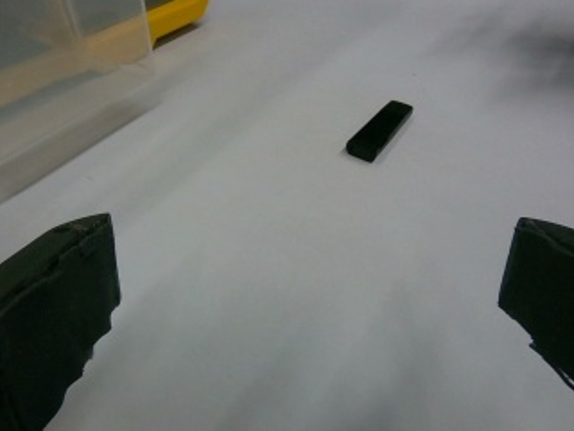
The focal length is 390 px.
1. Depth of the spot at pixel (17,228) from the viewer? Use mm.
178 mm.
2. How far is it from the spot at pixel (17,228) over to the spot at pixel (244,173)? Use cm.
11.4 cm.
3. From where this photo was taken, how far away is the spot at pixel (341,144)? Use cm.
23.5 cm.
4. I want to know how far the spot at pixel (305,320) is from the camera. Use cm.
15.4 cm.
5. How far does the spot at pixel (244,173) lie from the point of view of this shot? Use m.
0.213 m.
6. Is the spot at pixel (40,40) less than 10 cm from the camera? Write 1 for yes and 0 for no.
0
